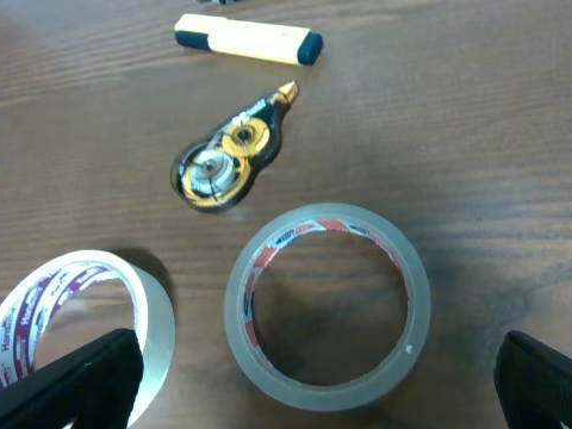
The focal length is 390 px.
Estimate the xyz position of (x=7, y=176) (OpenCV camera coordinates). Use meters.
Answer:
(-0.202, -0.027, 0.295)

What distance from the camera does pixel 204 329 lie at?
0.197m

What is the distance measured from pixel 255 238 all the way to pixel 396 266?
0.071 m

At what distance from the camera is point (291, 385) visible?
0.531 feet

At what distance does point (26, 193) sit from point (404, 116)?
0.849 ft

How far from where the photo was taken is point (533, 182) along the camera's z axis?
0.180 meters

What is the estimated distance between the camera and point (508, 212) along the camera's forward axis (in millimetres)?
177

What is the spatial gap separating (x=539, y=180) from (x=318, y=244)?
0.373ft

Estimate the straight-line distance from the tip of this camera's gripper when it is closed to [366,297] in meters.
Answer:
0.091

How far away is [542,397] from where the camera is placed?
0.073m

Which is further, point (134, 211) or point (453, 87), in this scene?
point (134, 211)

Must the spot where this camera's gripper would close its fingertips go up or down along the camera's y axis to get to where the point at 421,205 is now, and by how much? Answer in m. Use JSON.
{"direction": "up", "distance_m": 0.038}

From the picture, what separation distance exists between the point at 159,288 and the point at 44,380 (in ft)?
0.459

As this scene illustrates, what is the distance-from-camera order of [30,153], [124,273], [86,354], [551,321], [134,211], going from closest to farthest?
1. [86,354]
2. [551,321]
3. [124,273]
4. [134,211]
5. [30,153]

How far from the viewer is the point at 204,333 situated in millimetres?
196

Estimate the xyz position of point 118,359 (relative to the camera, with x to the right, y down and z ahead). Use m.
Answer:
(-0.038, 0.033, 0.091)

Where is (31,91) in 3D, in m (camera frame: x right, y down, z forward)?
(-0.212, -0.103, 0.338)

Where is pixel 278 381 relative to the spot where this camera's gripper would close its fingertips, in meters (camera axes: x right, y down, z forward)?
(-0.009, 0.037, 0.069)

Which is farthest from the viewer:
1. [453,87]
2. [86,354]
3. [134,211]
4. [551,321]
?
[134,211]

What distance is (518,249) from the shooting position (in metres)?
0.169

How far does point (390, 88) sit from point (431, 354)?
0.154 meters

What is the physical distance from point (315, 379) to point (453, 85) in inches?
7.04

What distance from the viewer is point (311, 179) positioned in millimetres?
218

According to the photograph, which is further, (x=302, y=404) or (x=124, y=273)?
(x=124, y=273)

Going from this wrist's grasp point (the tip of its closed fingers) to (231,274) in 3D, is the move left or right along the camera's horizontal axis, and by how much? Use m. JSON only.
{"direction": "left", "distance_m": 0.033}

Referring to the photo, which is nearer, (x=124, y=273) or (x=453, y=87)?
(x=124, y=273)

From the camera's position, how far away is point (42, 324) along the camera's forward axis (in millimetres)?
222
